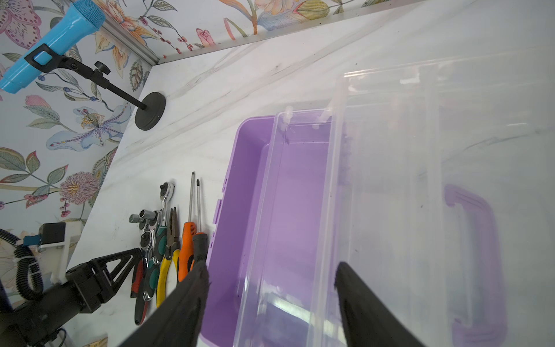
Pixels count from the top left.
the spot at column 465, row 167 camera distance = 22 centimeters
nearer of the spot at column 356, row 282 and the spot at column 444, row 189 = the spot at column 356, row 282
range to the spot at column 44, row 320 = 27 centimeters
